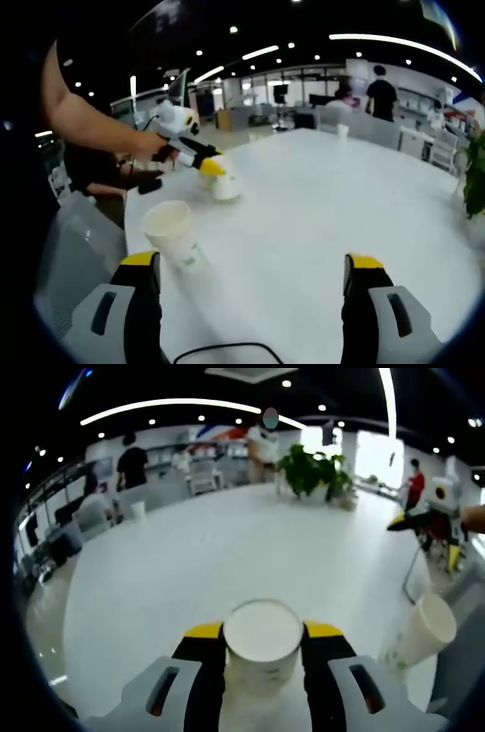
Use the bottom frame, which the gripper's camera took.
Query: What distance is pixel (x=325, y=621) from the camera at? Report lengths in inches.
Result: 8.7in, roughly.
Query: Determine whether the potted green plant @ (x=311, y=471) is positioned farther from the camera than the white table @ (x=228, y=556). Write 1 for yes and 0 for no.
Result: 1
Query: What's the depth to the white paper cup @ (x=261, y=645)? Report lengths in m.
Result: It's about 0.088m away.
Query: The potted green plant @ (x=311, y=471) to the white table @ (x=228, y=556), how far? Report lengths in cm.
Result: My estimate is 55.5cm.
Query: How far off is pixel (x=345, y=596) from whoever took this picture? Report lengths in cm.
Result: Roughly 26.4cm from the viewpoint.
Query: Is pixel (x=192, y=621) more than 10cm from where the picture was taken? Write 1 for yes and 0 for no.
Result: 1
